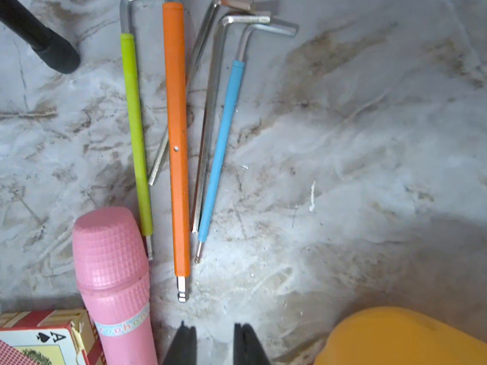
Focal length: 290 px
> How far left/right must the TCP travel to sit in line with the pink microphone near (107, 241)?
left by 6.4 cm
> distance camera the pink microphone near (107, 241)
16.6 cm
> Need the left-right offset of the orange-sleeved key near (172, 7) wrt the fingertips.
left by 2.5 cm
> Straight-line distance, gripper fingertips to the storage box near (45, 345)?
19.9 cm
> How far is the orange-sleeved key near (172, 7) in front of your fingers, counting only the direction they point?
11.1 cm
